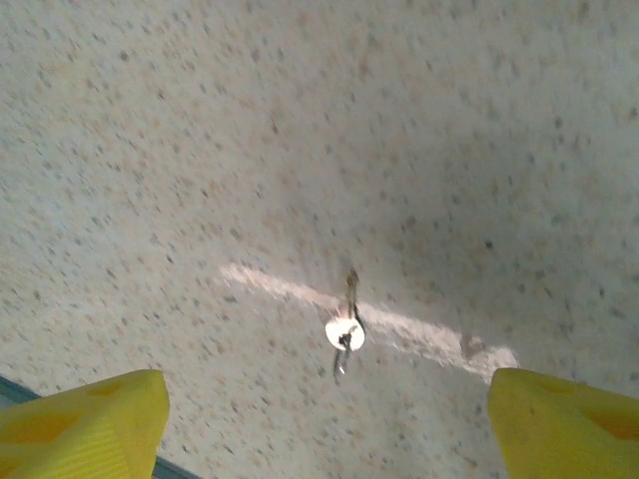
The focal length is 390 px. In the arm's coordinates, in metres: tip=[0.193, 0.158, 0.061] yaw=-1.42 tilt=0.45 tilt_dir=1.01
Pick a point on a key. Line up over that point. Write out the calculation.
Key: pixel (346, 324)
Going straight down, the gripper lands at: (377, 314)
Offset right in the picture: about -0.011 m
Offset up in the picture: about -0.005 m
Picture right, in the arm's axes = (cos(yaw), sin(yaw)) = (cos(-1.42), sin(-1.42)) = (0.150, -0.989)
Picture up, in the arm's axes = (-sin(yaw), cos(yaw)) = (0.989, 0.150)
Move = offset right * picture right + offset up * picture up = -0.011 * (0.150, -0.989) + (-0.005) * (0.989, 0.150) = (-0.007, 0.010) m
Goal = tip + move = (0.193, 0.158) + (-0.007, 0.010) = (0.186, 0.168) m
Distance to move = sqrt((-0.007)^2 + 0.010^2) = 0.012 m
Lined up already (within 0.02 m)? 0.012 < 0.02, so yes
